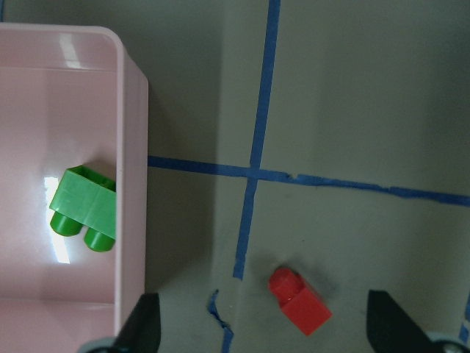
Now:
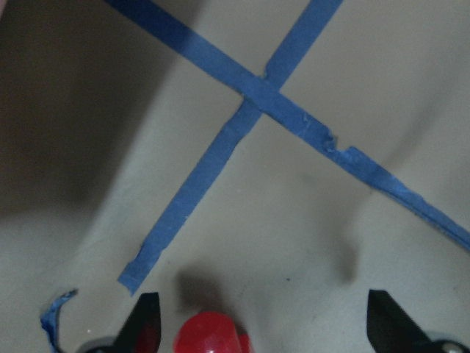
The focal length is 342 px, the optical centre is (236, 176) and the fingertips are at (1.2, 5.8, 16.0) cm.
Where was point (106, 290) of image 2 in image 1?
[230, 283]
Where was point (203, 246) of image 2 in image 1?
[261, 244]
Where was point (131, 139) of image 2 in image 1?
[212, 214]
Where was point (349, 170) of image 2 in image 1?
[303, 184]
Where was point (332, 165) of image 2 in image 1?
[295, 185]
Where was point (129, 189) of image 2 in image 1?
[220, 234]
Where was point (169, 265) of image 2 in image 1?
[251, 259]
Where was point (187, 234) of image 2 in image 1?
[252, 242]
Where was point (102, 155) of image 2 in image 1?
[204, 226]
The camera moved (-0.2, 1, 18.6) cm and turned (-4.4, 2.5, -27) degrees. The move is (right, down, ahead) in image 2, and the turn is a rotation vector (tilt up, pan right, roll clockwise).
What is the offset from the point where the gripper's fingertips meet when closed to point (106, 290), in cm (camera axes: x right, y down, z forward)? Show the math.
Same point in image 1: (230, 283)
Lens distortion: small
With the camera's turn undone = (230, 283) rotated by (4.4, -2.5, 27) degrees = (175, 239)
Disparity in x = 175 - 106 = 69 px
Pixels from centre = 175 - 236 = -61 px
Depth = (focal length × move right - pixels from centre × move ahead) / disparity = (342 × (-0.2) - (-61) × 18.6) / 69 = (-68.4 - (-1134.6)) / 69 = 1066.2 / 69 = 15.5 cm
Right of the camera = (x - centre x) × depth / focal length = (106 - 236) × 15.5 / 342 = -5.9 cm
Down from the camera = (y - centre y) × depth / focal length = (290 - 176) × 15.5 / 342 = 5.2 cm
From the fingertips = (right, down, depth) - fingertips = (-5.9, 5.2, 15.5) - (1.2, 5.8, 16.0) = (-7.1, -0.6, -0.5) cm
Between the fingers? no
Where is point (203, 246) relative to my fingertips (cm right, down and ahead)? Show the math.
Same point in image 1: (261, 244)
Lens distortion: small
With the camera's turn undone = (261, 244) rotated by (4.4, -2.5, 27) degrees = (219, 218)
Disparity in y = 218 - 246 = -28 px
Pixels from centre = 218 - 176 = 42 px
Depth = (focal length × move down - pixels from centre × move ahead) / disparity = (342 × 1 - 42 × 18.6) / (-28) = (342 - 781.2) / (-28) = -439.2 / (-28) = 15.7 cm
Right of the camera = (x - centre x) × depth / focal length = (203 - 236) × 15.7 / 342 = -1.5 cm
Down from the camera = (y - centre y) × depth / focal length = (246 - 176) × 15.7 / 342 = 3.2 cm
From the fingertips = (right, down, depth) - fingertips = (-1.5, 3.2, 15.7) - (1.2, 5.8, 16.0) = (-2.7, -2.6, -0.3) cm
Between the fingers? no
